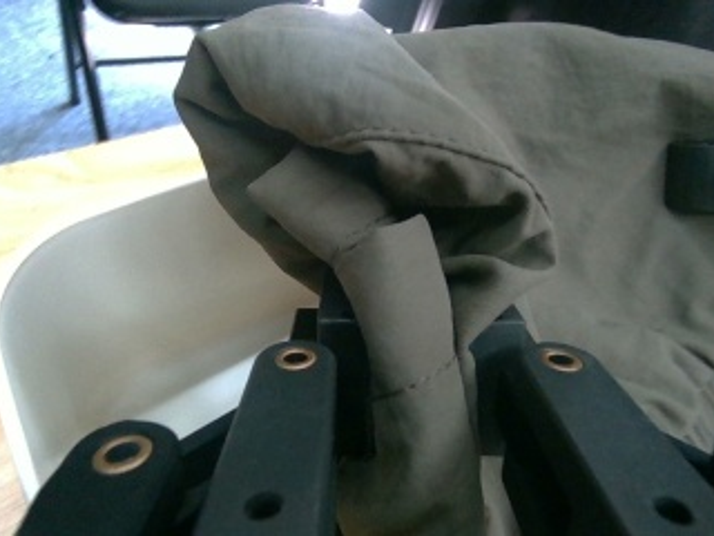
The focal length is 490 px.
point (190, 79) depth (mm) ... 94
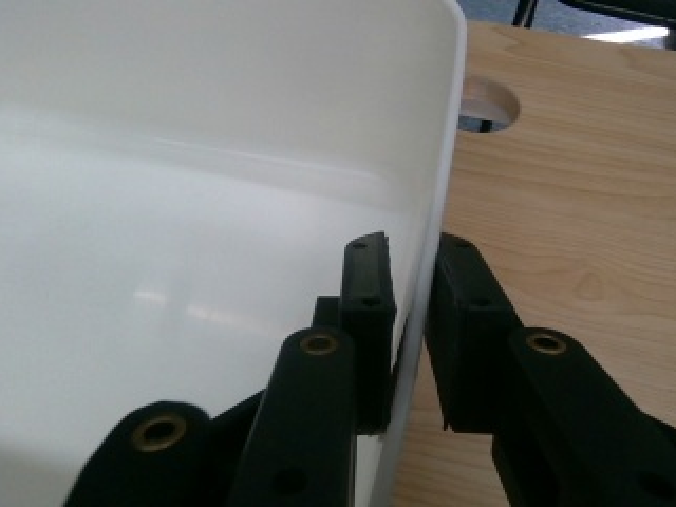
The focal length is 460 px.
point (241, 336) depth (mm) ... 183
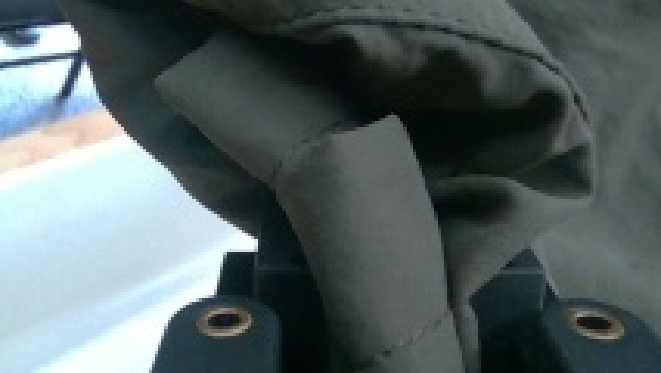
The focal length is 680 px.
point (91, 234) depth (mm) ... 317
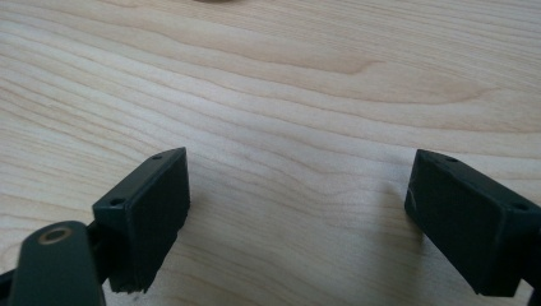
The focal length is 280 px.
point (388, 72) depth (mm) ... 131
